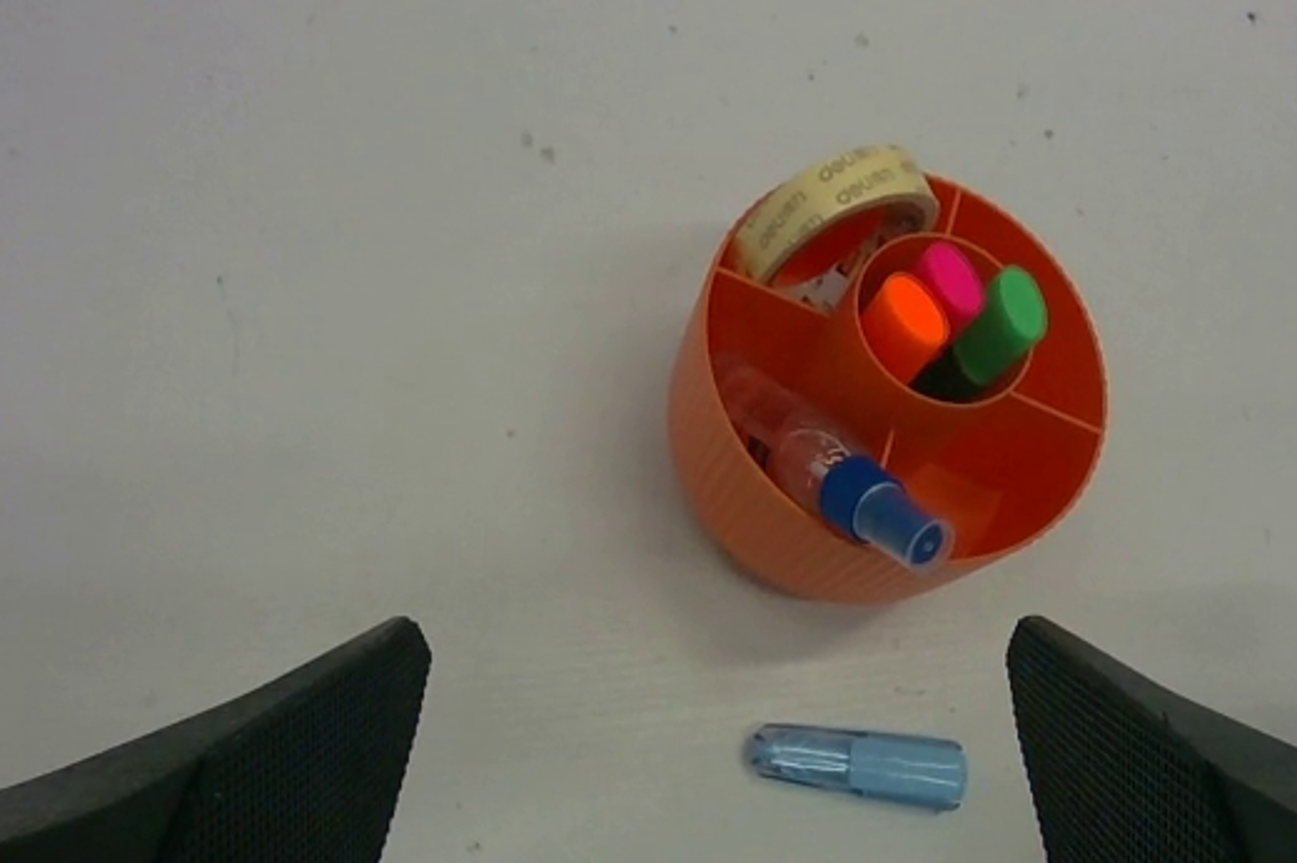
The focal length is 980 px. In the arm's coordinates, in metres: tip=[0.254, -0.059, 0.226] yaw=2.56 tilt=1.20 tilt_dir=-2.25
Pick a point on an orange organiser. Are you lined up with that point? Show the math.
Orange organiser: pixel (1001, 462)
Where the gripper would land if lowered vertically: (577, 794)
Error right in the picture ≈ 0.144 m
Error up in the picture ≈ 0.119 m
Picture right, in the arm's axes = (cos(yaw), sin(yaw)) = (cos(2.56), sin(2.56)) = (-0.836, 0.549)
Picture up, in the arm's axes = (-sin(yaw), cos(yaw)) = (-0.549, -0.836)
Move = error right × picture right + error up × picture up = 0.144 × (-0.836, 0.549) + 0.119 × (-0.549, -0.836) = (-0.186, -0.020) m
Goal = tip + move = (0.254, -0.059) + (-0.186, -0.020) = (0.068, -0.079) m
Distance to move = √((-0.186)² + (-0.020)²) = 0.187 m
Lined up (within 0.02 m)? 0.187 ≥ 0.02, so no
